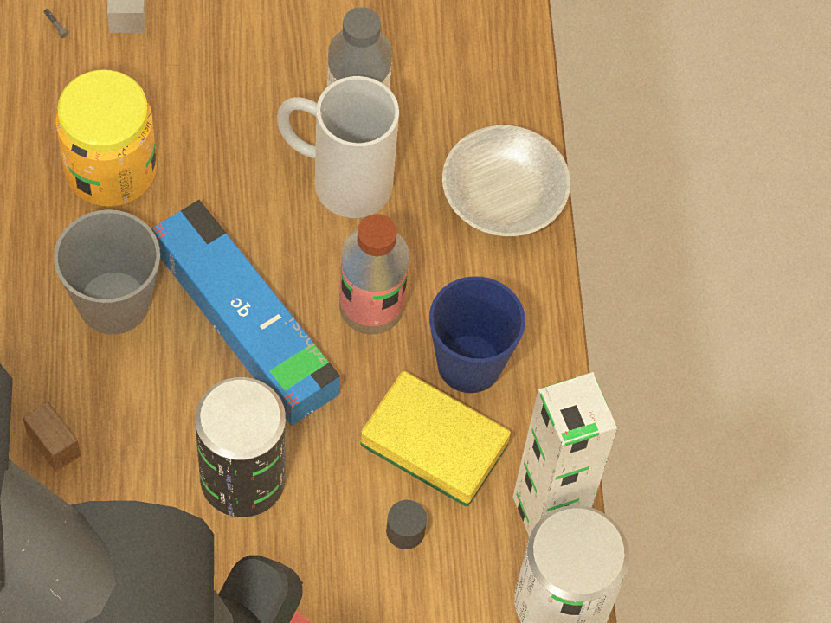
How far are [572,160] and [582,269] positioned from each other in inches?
5.95

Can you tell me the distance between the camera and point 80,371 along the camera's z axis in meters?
1.798

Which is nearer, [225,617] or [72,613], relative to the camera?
[72,613]

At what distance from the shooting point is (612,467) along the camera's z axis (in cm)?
259.0

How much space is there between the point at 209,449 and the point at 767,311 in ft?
3.918

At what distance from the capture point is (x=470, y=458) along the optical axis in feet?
5.750

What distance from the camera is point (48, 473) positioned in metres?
1.757

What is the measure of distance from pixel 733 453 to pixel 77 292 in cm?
108.2

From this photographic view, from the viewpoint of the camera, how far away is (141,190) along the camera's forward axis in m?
1.862

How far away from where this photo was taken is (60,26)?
1.938m

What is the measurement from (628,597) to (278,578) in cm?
127.7

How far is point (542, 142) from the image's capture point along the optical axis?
1.891 metres

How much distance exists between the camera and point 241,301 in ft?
5.883

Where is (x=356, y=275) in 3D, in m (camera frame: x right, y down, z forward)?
(-0.046, -0.028, 1.749)

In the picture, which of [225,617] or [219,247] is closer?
[225,617]

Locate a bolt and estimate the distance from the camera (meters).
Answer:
(56, 24), 1.938 meters

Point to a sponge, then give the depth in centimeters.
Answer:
(434, 438), 175.9 centimeters

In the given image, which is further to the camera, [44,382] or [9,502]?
[44,382]

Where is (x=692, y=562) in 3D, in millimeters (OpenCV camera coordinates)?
(310, 282, 2542)
